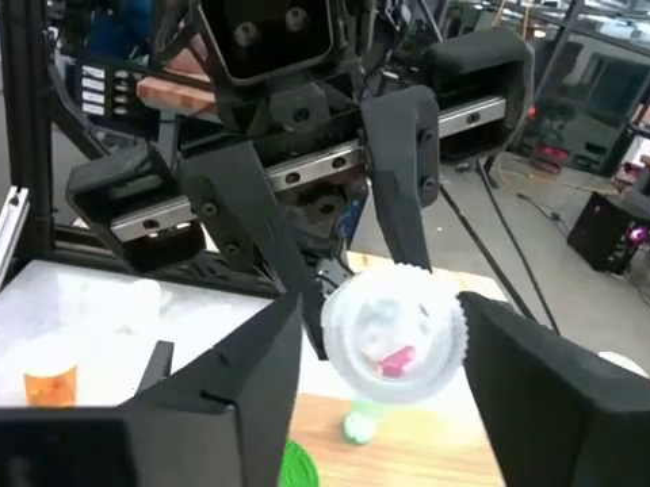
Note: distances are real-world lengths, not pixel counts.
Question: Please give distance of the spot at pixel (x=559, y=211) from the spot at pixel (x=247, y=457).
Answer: 4.536m.

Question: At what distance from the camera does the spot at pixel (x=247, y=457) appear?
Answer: 0.066m.

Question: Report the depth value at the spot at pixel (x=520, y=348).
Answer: 0.073m.

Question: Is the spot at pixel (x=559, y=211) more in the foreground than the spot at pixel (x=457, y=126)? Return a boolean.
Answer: False

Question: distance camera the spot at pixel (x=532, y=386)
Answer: 0.069m.

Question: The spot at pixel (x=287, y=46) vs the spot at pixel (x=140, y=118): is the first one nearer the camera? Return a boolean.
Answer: True

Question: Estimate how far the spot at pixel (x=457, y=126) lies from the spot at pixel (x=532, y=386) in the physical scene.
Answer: 0.128m.

